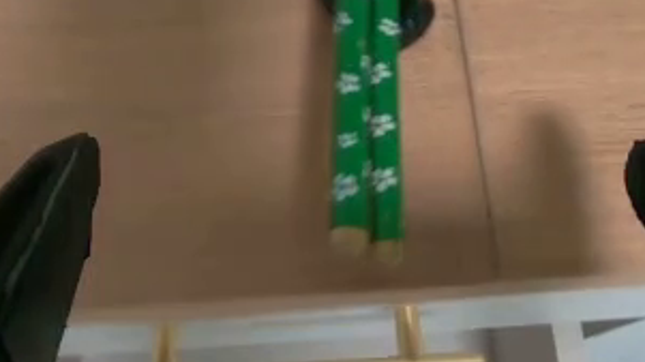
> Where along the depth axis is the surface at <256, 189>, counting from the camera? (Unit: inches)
6.1
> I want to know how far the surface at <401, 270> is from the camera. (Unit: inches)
6.0
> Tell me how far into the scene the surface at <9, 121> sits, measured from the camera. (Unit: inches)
6.3
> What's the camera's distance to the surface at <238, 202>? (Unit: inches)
6.1
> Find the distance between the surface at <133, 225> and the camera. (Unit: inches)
6.0
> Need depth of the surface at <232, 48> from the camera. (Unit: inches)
6.6
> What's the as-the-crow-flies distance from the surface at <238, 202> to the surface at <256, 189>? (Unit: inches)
0.2
